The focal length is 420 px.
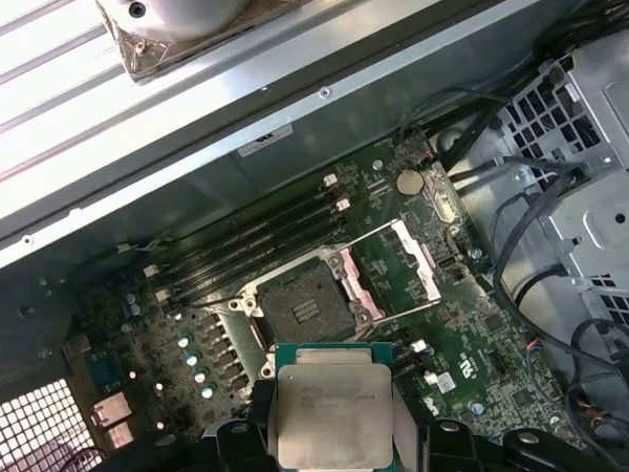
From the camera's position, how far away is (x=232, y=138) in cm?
17.2

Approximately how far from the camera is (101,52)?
357mm

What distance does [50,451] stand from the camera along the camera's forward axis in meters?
0.236

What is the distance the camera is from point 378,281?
12.39 inches

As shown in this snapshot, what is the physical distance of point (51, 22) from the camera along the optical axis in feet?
1.183

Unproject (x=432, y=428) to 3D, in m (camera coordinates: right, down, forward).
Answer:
(0.032, 0.052, 0.112)

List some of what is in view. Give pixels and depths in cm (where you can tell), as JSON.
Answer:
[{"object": "chip", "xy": [332, 412], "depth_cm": 15.3}, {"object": "cpu cover", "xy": [415, 258]}]

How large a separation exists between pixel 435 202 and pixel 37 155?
0.333 m

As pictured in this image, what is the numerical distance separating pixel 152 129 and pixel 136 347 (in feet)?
0.587

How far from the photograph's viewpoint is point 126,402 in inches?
11.09

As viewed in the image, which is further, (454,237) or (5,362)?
(454,237)

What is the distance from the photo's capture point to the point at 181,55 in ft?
1.139

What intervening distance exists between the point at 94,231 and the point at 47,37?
9.85 inches

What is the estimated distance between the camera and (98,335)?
1.001 feet

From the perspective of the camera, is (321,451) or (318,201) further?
(318,201)

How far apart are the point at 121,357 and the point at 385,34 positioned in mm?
285

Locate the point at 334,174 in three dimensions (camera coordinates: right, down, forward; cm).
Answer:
(1.6, -4.7, 32.1)
